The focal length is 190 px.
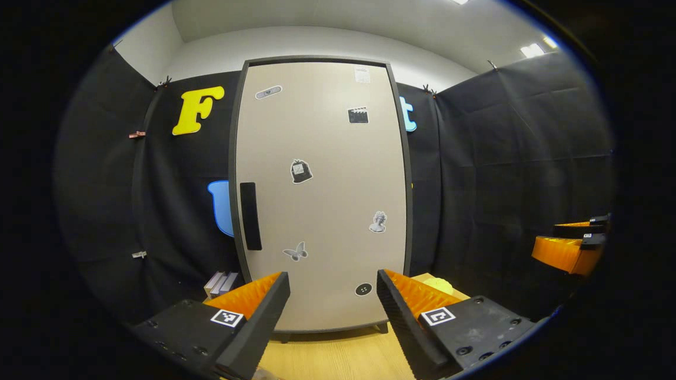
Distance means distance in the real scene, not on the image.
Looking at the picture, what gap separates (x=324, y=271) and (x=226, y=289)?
34.7cm

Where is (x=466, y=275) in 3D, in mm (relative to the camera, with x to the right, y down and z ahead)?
(761, 576, 807)

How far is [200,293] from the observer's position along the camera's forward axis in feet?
2.280

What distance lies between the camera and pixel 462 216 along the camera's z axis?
932 millimetres

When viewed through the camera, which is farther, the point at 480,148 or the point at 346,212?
the point at 480,148

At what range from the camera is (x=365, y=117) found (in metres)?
0.379

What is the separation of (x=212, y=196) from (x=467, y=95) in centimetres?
151.8

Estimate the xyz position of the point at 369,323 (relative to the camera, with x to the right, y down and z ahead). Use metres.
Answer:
(0.092, 0.427, 0.397)

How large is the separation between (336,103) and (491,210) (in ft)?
3.097

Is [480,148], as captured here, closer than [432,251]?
Yes

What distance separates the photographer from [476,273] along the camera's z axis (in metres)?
0.748

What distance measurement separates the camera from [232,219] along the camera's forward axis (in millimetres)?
341

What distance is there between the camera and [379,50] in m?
0.965

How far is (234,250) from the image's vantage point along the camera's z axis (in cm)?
75.5

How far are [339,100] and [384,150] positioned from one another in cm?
15.9

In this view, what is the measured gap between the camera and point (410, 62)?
1029mm

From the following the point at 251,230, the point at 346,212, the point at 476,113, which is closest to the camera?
the point at 251,230

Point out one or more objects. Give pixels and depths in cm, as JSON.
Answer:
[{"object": "cabinet door", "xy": [320, 193], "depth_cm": 37.1}, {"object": "butterfly sticker", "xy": [296, 252], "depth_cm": 36.5}, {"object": "small printed label", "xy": [362, 75], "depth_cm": 37.8}, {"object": "clapperboard sticker", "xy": [358, 115], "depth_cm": 37.8}]
